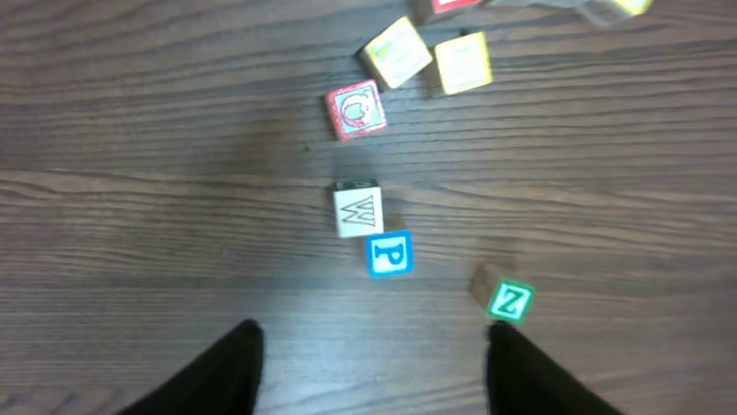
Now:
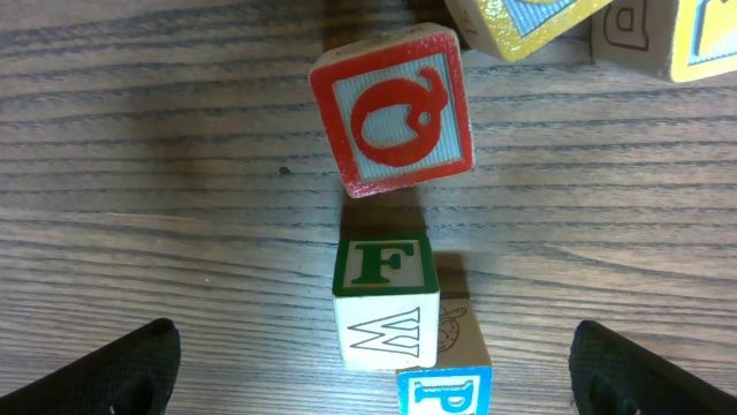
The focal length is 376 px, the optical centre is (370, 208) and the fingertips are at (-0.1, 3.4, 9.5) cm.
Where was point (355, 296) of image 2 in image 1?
[344, 190]
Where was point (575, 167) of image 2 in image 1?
[435, 142]
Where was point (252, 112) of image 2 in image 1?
[292, 121]
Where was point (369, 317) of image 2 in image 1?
[350, 202]
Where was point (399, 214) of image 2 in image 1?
[360, 169]
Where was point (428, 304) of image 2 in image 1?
[376, 193]
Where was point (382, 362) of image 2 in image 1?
[358, 232]
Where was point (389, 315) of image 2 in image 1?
[359, 200]
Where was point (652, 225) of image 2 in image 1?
[478, 169]
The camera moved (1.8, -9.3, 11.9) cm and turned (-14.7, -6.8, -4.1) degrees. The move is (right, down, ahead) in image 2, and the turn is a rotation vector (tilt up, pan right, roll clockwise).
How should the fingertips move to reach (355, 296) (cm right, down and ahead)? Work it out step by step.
Match in image 1: (344, 190)
Lens distortion: small
Without the rotation = (344, 190) rotated by (14.7, 6.8, 4.1) degrees = (394, 90)
Shift in y = 90 - 296 = -206 px
Pixels from centre = 90 - 208 = -118 px
Depth = (focal length * move down - pixels from centre * move ahead) / shift = (376 * (-9.3) - (-118) * 11.9) / (-206) = (-3496.8 - (-1404.2)) / (-206) = -2092.6 / (-206) = 10.2 cm
Right of the camera = (x - centre x) * depth / focal length = (355 - 370) * 10.2 / 376 = -0.4 cm
Down from the camera = (y - centre y) * depth / focal length = (296 - 208) * 10.2 / 376 = 2.4 cm
From the fingertips = (right, down, depth) - fingertips = (-0.4, 2.4, 10.2) - (-0.1, 3.4, 9.5) = (-0.3, -1.0, 0.7) cm
Between the fingers? maybe
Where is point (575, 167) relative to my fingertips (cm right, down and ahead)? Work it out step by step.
Match in image 1: (435, 142)
Lens distortion: small
Without the rotation = (435, 142) rotated by (14.7, 6.8, 4.1) degrees = (499, 39)
Shift in y = 39 - 167 = -128 px
Pixels from centre = 39 - 208 = -169 px
Depth = (focal length * move down - pixels from centre * move ahead) / shift = (376 * (-9.3) - (-169) * 11.9) / (-128) = (-3496.8 - (-2011.1)) / (-128) = -1485.7 / (-128) = 11.6 cm
Right of the camera = (x - centre x) * depth / focal length = (575 - 370) * 11.6 / 376 = 6.3 cm
Down from the camera = (y - centre y) * depth / focal length = (167 - 208) * 11.6 / 376 = -1.3 cm
From the fingertips = (right, down, depth) - fingertips = (6.3, -1.3, 11.6) - (-0.1, 3.4, 9.5) = (6.4, -4.7, 2.1) cm
Between the fingers? no
